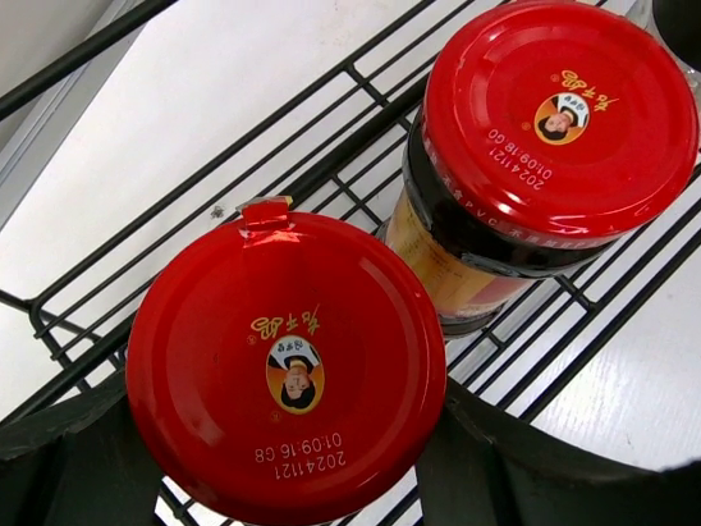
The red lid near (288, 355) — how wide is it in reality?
The estimated width of the red lid near (288, 355) is 64 mm.
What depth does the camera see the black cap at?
In this image, the depth of the black cap is roughly 175 mm.
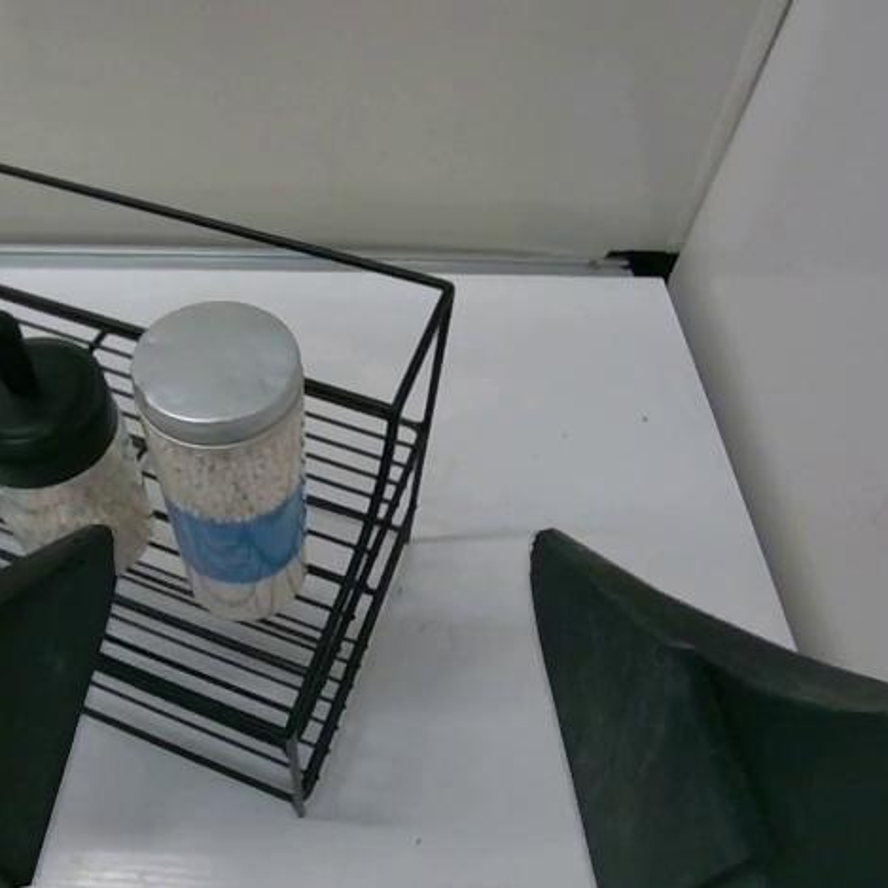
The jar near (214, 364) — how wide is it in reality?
The estimated width of the jar near (214, 364) is 53 mm.
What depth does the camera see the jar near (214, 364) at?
In this image, the depth of the jar near (214, 364) is roughly 247 mm.
